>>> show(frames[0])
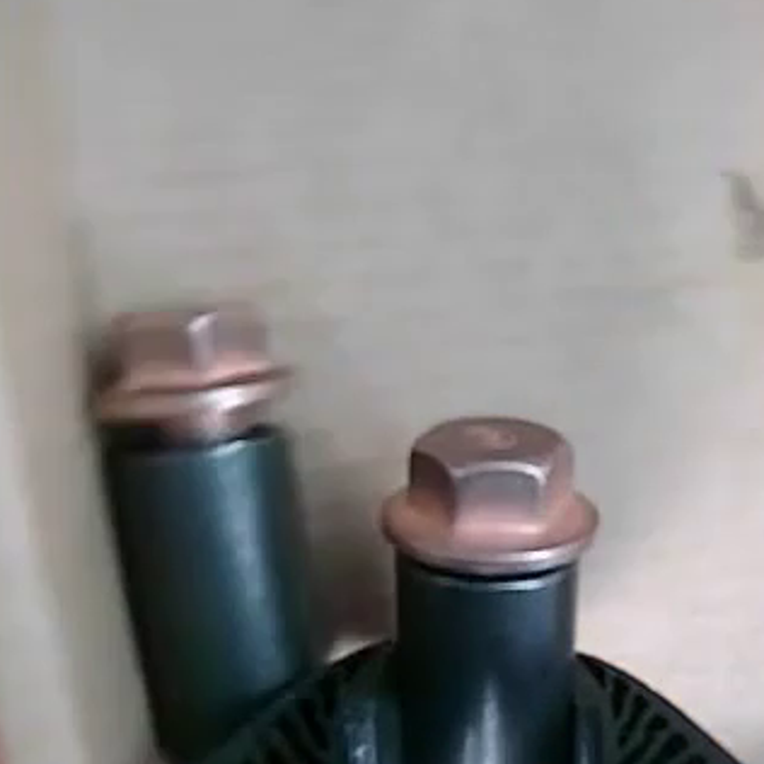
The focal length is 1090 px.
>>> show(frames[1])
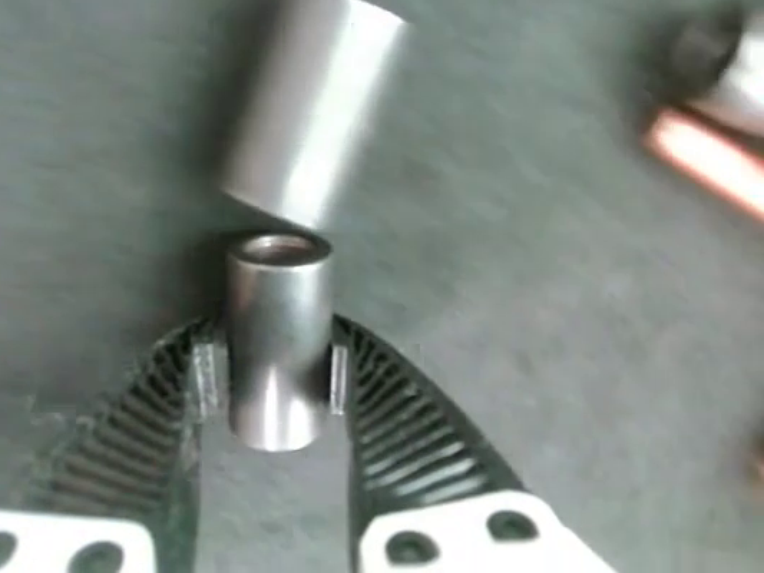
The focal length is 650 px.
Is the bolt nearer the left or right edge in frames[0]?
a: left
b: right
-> a
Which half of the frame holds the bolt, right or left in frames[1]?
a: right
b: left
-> a
